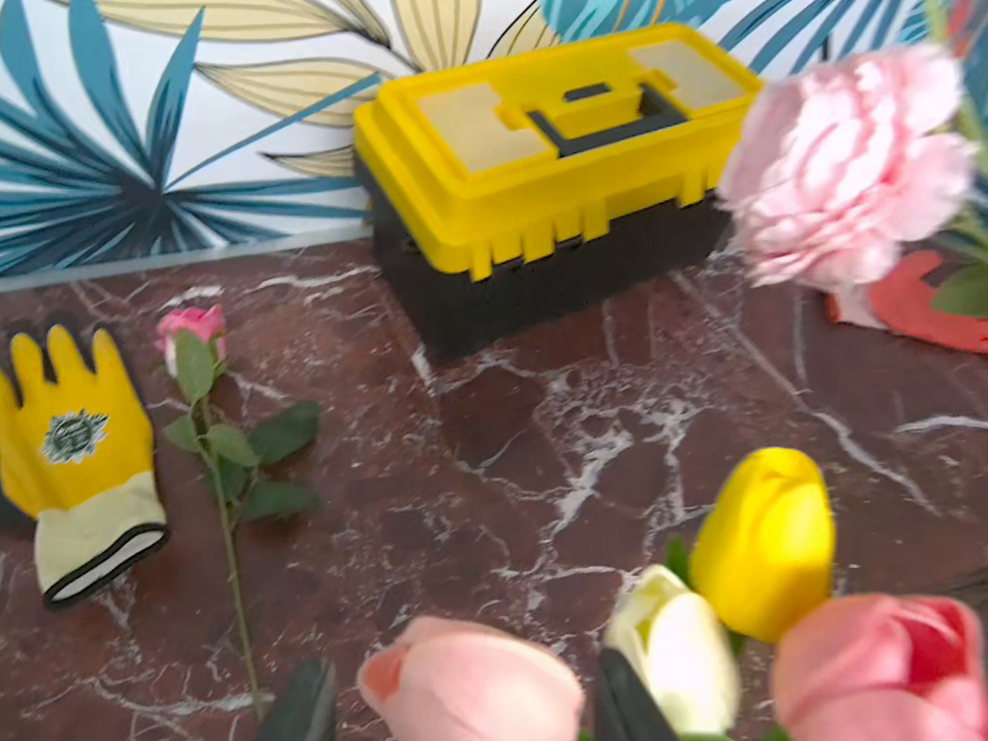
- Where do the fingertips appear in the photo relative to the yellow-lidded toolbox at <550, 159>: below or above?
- below
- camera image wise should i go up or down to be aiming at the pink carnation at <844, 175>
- up
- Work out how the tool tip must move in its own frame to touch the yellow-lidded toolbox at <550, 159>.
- 67mm right, then 44mm down, then 416mm forward
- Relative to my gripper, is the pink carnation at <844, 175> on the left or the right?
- right
